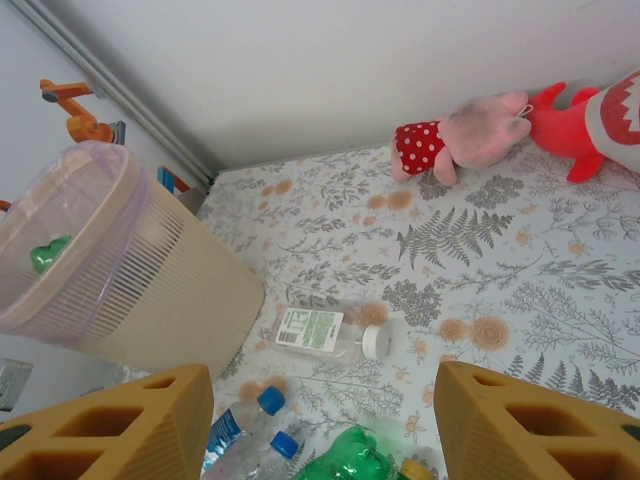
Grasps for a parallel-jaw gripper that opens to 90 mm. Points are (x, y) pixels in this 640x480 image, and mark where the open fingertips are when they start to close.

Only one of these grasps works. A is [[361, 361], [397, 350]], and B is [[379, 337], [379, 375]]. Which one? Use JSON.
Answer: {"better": "A", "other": "finger_hits_object"}

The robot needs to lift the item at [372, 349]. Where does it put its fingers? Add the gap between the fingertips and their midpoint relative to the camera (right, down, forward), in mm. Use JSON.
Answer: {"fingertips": [[375, 379], [383, 316]], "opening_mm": 80, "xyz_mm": [72, 132, 483]}

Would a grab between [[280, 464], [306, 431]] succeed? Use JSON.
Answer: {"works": true}

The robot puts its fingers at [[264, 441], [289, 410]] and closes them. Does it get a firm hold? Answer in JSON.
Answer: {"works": false, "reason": "misses"}

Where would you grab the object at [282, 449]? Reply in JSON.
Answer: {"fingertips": [[283, 463], [304, 431]]}

